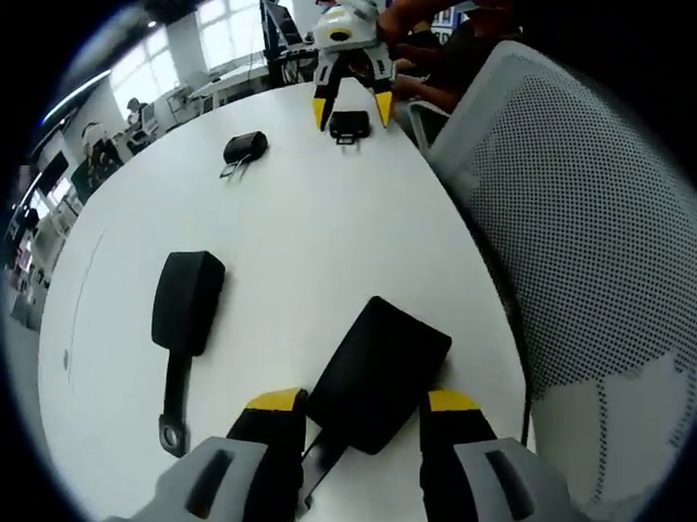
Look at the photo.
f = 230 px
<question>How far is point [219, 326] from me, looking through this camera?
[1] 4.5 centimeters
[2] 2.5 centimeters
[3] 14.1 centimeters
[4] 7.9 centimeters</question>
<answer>[3] 14.1 centimeters</answer>
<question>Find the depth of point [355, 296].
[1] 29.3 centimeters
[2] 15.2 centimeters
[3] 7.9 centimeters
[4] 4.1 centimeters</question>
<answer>[2] 15.2 centimeters</answer>
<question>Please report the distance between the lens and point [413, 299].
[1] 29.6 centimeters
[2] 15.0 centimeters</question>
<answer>[2] 15.0 centimeters</answer>
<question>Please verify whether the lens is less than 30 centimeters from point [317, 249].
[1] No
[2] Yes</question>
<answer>[2] Yes</answer>
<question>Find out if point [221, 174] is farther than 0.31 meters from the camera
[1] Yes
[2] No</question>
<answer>[2] No</answer>
